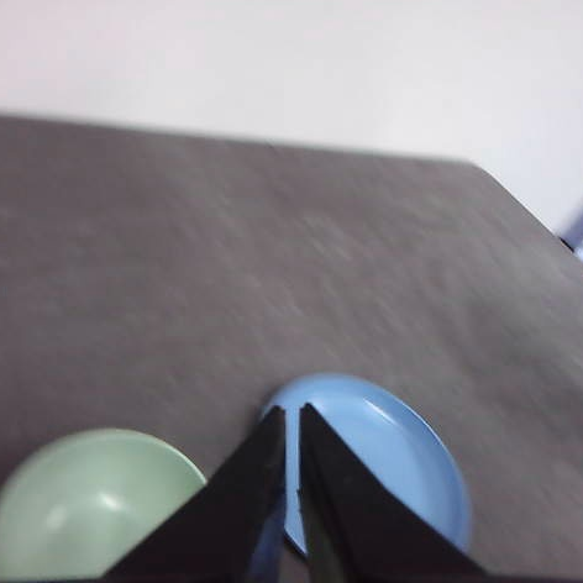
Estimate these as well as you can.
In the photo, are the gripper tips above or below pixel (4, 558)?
above
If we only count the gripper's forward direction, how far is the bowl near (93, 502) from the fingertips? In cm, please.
22.1 cm
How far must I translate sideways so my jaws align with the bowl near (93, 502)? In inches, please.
left: 5.7 in
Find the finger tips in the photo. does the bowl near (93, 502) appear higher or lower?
lower
